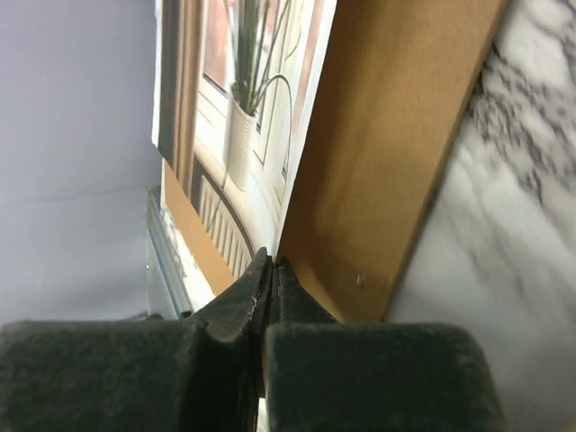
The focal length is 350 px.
From the viewpoint of this photo, the spot at (513, 31) is 0.078 metres away.
The photo places the spot at (304, 332) at a depth of 0.033 metres.
Between the spot at (561, 188) and the spot at (36, 159), the one that comes first in depth is the spot at (561, 188).
